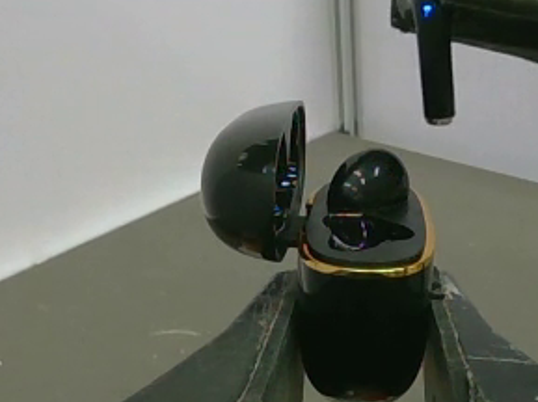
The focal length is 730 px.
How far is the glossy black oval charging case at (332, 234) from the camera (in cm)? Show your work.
Real size ≈ 5.1 cm
Edge pixels: (254, 112), (418, 368)
Size in pixels = sqrt((418 - 254)^2 + (368 - 112)^2) = 304 px
Distance = focal length * real size / size in pixels = 730 * 5.1 / 304 = 12.2 cm
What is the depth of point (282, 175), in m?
0.115
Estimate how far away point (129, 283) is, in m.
0.663
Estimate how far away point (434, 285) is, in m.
0.135
